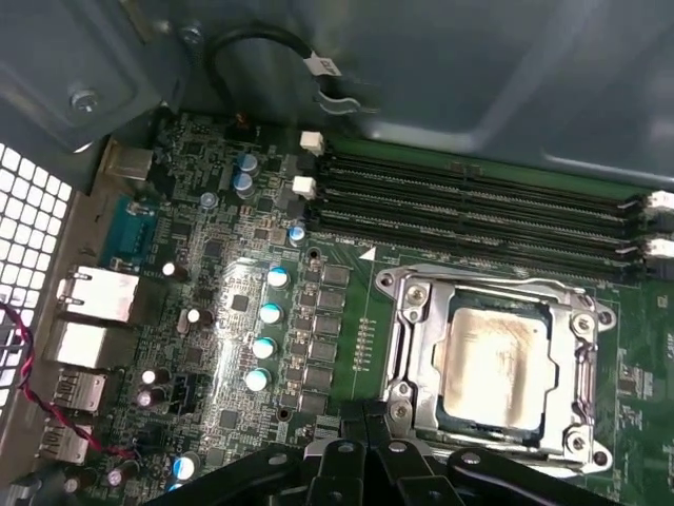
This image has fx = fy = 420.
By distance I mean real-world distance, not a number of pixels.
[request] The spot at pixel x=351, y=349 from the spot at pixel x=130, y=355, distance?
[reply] 8.8 cm.
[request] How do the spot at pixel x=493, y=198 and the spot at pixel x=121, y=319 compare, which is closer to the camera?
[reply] The spot at pixel x=121, y=319.
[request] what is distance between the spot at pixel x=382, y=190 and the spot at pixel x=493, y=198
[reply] 4.9 cm.
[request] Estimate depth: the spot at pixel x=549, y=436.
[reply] 16.0 cm.
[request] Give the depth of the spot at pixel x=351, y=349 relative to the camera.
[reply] 17.1 cm.
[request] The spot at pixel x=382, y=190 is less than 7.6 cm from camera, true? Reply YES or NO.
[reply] NO.
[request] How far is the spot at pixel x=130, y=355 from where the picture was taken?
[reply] 16.4 cm.
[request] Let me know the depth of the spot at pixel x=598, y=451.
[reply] 16.4 cm.
